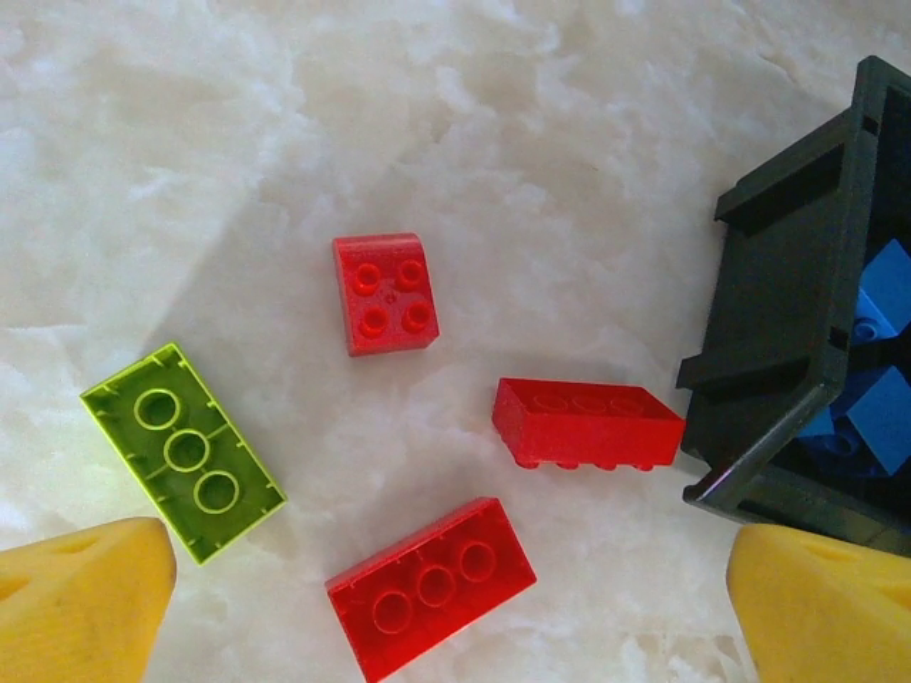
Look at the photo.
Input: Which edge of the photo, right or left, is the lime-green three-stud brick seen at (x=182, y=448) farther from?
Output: right
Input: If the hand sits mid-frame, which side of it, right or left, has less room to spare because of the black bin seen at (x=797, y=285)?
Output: right
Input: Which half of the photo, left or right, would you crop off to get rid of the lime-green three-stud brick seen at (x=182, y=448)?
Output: left
